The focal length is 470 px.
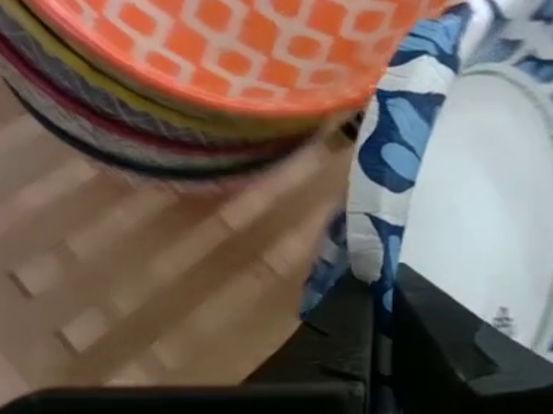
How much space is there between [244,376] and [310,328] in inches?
4.88

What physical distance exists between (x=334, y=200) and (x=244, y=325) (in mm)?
68

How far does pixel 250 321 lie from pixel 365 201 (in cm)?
12.1

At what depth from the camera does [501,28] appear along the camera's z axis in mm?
117

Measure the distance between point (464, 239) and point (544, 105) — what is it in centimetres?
5.8

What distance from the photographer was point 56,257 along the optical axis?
0.621 ft

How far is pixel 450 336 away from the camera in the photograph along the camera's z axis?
6.7cm

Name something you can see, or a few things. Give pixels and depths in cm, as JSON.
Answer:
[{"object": "topmost wide bowl", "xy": [520, 225], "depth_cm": 14.5}]

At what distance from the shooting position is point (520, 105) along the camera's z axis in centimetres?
14.3

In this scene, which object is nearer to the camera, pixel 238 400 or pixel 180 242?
pixel 238 400

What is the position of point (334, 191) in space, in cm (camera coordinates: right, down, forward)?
(2.7, -0.7, 21.7)

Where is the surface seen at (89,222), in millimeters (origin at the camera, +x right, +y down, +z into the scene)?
(-70, 6, 194)

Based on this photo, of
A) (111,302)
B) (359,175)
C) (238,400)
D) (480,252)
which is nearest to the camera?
(238,400)

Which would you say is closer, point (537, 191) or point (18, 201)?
point (537, 191)

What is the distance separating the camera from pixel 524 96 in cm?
14.3

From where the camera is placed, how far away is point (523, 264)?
14.7 centimetres

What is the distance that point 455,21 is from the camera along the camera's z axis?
9.6 cm

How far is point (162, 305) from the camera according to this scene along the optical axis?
19.1 cm
